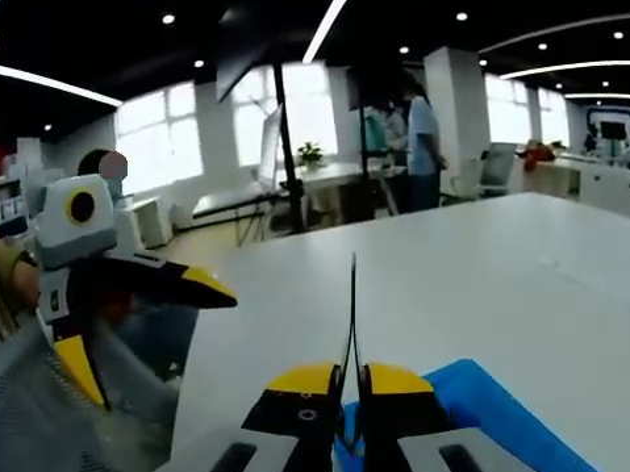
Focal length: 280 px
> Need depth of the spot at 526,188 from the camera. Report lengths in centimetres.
Around 223.7 cm.
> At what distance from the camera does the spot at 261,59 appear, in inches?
Around 26.0 in.
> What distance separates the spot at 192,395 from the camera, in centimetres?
Around 24.5 cm.
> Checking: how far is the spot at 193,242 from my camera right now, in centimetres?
Around 349.4 cm.
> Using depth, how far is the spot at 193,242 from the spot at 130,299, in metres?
Around 3.601 m.
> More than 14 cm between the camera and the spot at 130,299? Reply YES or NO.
YES.
